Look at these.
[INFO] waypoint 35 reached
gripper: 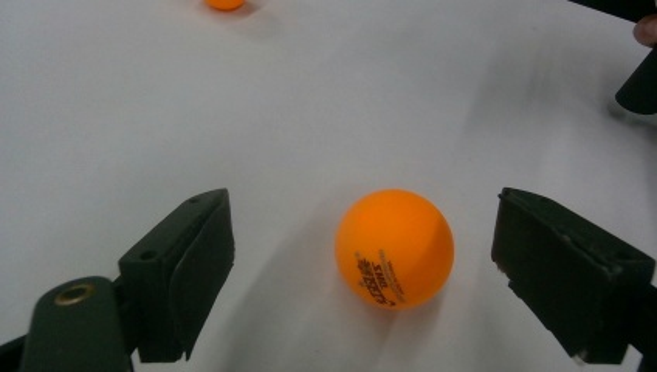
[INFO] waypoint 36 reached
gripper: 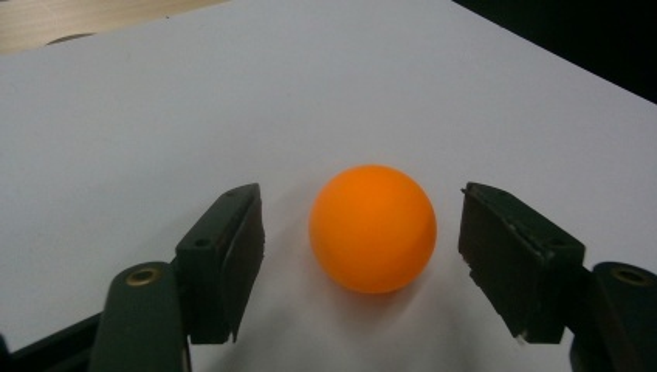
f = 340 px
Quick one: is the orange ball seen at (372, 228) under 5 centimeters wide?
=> yes
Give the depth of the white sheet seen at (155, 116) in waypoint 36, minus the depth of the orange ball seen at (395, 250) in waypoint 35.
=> 5.2 centimeters
